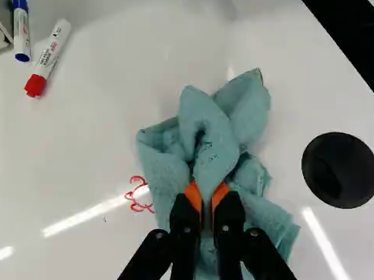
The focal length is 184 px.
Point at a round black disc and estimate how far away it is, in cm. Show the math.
Location: (339, 170)
Opposite edges: (311, 141), (370, 199)
Apparent span = √((370 − 311)² + (199 − 141)²) = 83 px
Actual span ≈ 9.1 cm
Distance = focal length × actual span / apparent span = 184 × 9.1 / 83 = 20.2 cm
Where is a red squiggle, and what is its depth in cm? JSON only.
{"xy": [140, 207], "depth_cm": 21.5}
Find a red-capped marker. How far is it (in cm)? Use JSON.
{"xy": [50, 55], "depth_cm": 25.0}
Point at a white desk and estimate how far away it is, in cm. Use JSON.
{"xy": [93, 149], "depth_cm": 23.2}
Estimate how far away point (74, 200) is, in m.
0.219
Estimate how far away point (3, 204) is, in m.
0.221
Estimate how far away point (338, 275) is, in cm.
19.1
